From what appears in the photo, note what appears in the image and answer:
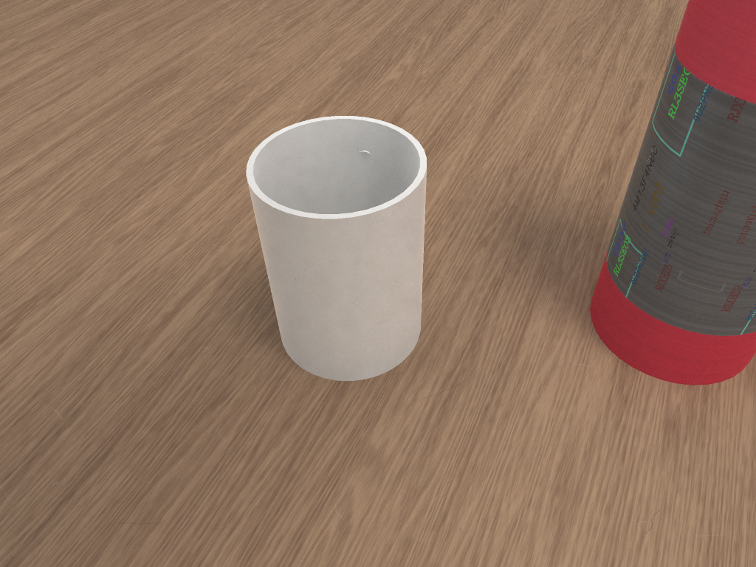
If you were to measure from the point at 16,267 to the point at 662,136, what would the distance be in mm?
384

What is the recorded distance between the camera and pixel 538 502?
0.900 ft

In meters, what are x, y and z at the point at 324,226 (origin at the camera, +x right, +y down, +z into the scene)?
(-0.022, -0.023, 0.249)

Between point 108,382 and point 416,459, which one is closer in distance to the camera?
point 416,459

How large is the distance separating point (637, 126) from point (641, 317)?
25.4cm

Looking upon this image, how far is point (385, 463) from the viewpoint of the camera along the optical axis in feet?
0.951

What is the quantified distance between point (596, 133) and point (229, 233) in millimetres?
300

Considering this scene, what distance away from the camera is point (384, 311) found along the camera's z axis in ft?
0.961

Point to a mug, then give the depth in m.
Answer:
[342,259], 0.262 m

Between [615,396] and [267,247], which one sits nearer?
[267,247]

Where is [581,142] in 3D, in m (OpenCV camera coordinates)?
(0.161, -0.112, 0.482)

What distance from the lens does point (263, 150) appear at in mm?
286

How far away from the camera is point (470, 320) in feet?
1.155

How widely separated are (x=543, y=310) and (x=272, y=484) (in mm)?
181

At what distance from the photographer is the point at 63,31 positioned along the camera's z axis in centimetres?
66.2

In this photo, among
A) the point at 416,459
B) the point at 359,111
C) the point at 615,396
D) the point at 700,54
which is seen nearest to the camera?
the point at 700,54

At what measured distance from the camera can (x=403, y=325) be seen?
31.2 cm

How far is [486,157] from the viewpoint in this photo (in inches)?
18.50
